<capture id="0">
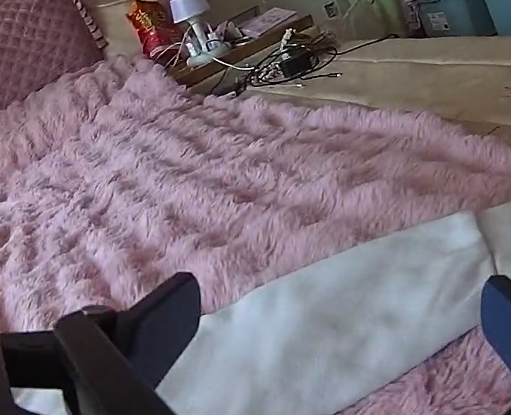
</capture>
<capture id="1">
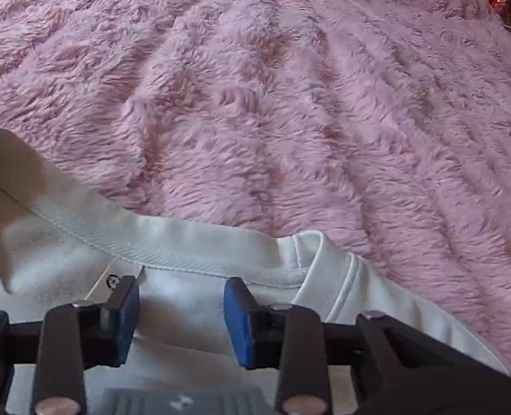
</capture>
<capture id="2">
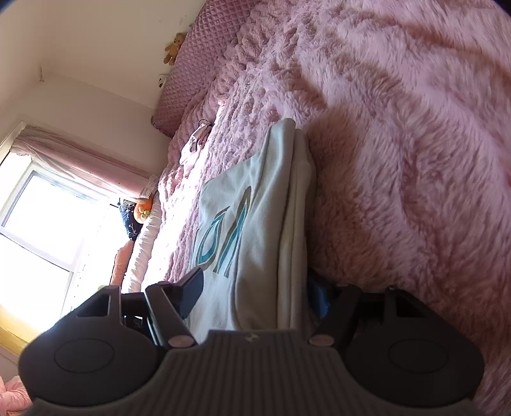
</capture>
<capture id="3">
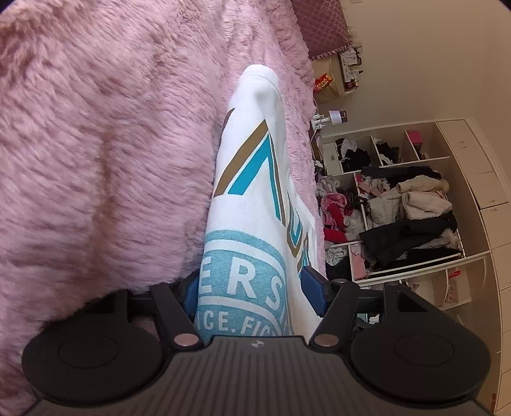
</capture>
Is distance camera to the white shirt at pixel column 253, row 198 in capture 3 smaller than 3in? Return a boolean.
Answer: False
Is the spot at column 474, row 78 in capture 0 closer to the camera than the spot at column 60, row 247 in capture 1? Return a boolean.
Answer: False
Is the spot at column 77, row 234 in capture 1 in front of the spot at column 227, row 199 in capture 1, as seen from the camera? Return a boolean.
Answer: True
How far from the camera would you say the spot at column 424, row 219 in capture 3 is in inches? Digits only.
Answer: 72.4
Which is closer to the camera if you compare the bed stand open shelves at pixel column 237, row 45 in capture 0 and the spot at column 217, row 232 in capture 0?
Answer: spot at column 217, row 232 in capture 0
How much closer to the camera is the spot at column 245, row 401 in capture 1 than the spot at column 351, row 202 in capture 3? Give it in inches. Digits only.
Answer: 90.0
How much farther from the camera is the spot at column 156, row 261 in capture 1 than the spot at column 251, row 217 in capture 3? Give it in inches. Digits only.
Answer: 2.5
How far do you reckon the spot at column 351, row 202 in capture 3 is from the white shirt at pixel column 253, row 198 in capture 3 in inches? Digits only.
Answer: 96.0
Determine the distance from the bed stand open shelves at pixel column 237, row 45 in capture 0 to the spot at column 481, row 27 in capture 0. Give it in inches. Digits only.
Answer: 41.4
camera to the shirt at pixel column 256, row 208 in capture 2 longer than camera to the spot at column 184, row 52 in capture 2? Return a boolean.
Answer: False
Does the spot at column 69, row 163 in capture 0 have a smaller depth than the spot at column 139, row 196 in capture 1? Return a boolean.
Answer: False
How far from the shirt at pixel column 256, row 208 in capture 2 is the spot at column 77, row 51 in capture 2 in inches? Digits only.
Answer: 112.3
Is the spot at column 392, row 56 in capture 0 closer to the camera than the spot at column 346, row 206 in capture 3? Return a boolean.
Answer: True
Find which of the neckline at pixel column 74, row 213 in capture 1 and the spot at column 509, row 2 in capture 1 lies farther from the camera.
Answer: spot at column 509, row 2 in capture 1
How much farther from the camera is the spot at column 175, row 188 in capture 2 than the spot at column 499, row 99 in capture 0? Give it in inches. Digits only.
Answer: 31.0
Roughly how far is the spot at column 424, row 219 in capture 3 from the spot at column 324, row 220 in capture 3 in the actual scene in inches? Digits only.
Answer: 39.4
